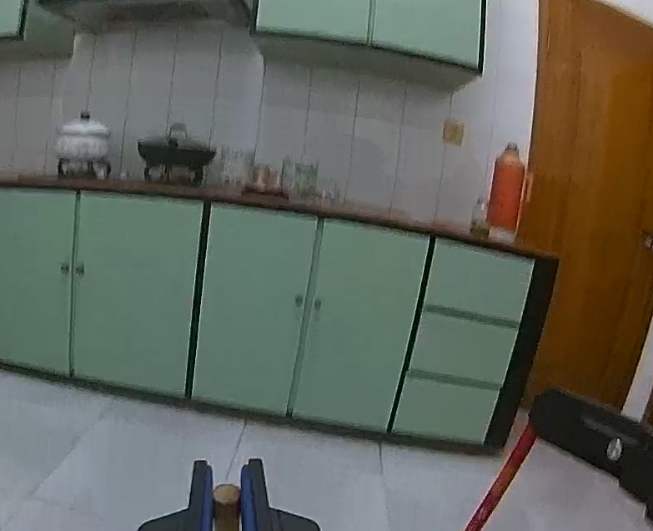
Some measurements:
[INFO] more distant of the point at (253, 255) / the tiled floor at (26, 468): the point at (253, 255)
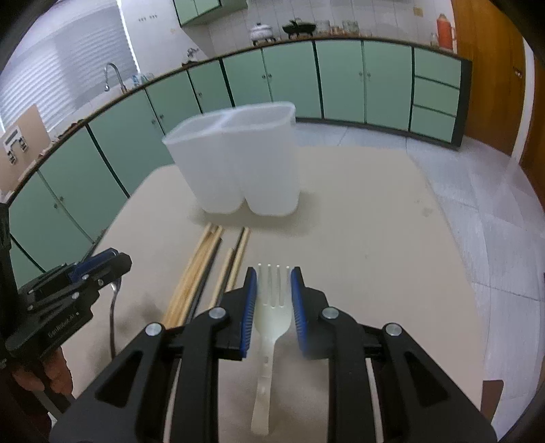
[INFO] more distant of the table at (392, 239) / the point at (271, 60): the point at (271, 60)
